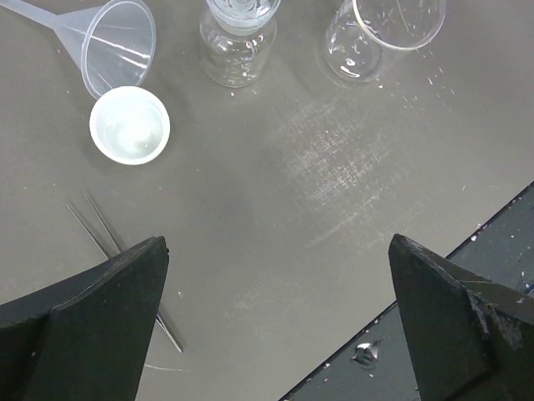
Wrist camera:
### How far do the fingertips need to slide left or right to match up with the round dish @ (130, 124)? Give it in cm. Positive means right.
-8.9

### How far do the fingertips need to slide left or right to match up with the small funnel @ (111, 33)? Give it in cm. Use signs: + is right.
-10.1

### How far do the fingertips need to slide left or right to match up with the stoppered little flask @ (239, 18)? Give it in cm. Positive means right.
-1.9

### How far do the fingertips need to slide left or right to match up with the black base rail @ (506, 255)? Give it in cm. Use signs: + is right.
+18.1

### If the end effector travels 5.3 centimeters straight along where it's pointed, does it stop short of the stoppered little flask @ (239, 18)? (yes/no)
yes

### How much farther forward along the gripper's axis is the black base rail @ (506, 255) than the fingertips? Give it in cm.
7.8

